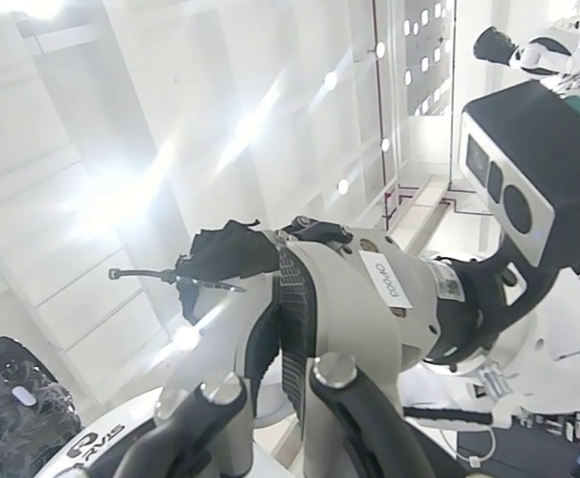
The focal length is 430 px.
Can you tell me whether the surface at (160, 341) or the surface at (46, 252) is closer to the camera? The surface at (46, 252).
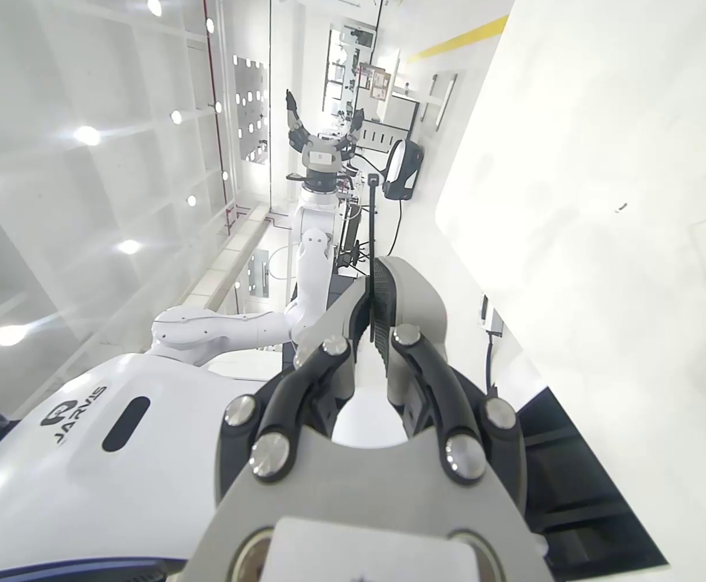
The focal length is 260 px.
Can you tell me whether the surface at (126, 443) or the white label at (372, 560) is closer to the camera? The white label at (372, 560).
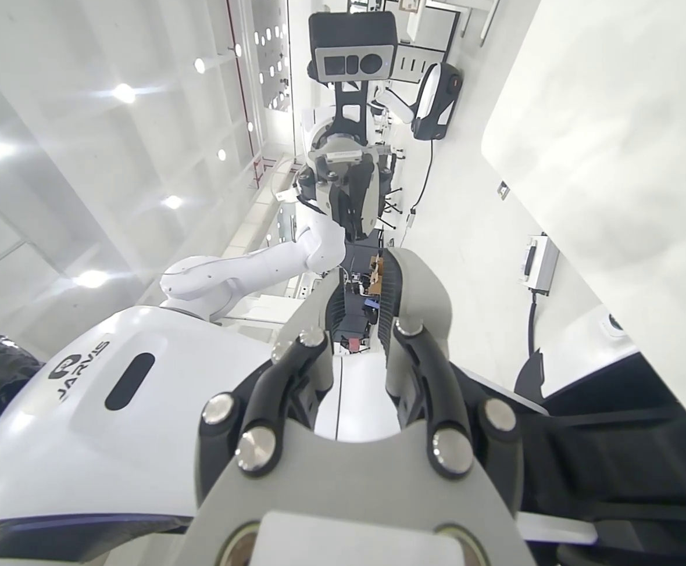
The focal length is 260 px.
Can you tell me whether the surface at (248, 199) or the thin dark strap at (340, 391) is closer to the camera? The thin dark strap at (340, 391).
